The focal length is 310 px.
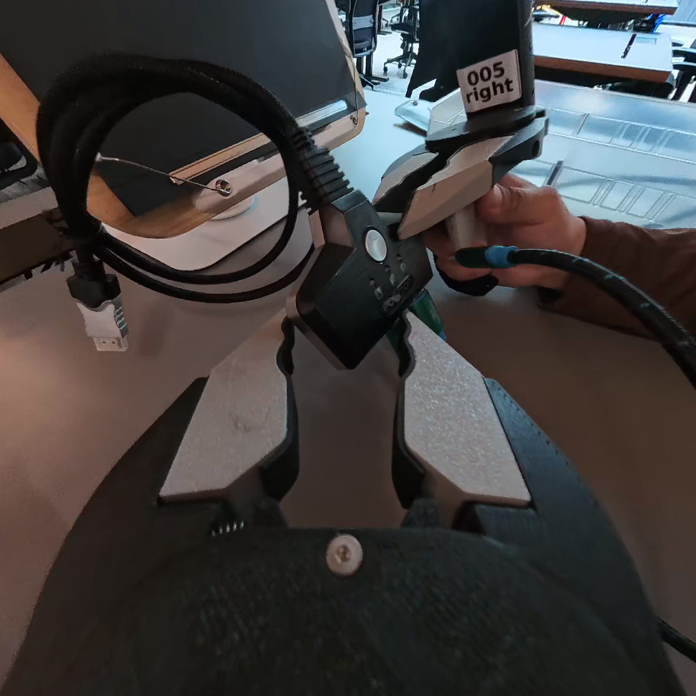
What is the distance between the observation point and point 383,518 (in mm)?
177

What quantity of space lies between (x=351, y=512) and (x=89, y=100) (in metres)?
0.206

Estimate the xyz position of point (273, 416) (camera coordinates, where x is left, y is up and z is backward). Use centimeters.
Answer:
(1.9, -1.8, -8.0)

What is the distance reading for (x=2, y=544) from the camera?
0.164 meters

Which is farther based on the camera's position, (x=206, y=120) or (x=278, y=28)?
(x=278, y=28)

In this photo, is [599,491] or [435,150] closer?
[599,491]

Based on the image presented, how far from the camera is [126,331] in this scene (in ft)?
0.667

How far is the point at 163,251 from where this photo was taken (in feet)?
1.038

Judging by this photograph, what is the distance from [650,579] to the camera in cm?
16.2

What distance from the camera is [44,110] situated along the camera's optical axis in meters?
0.095

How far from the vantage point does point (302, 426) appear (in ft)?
0.684

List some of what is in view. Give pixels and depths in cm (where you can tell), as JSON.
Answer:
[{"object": "black HDMI switch", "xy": [349, 291], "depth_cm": 12.4}, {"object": "grey table", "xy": [100, 410], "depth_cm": 21.2}, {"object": "wood-edged black board", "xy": [179, 54]}]

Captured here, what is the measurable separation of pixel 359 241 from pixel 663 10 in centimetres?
298.4

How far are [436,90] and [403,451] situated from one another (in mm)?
2317

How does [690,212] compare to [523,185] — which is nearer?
[523,185]

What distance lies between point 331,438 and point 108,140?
0.224 metres

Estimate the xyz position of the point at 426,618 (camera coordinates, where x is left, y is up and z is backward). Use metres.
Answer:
(-0.011, -0.038, -0.044)

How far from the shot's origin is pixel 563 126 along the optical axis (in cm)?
41.0
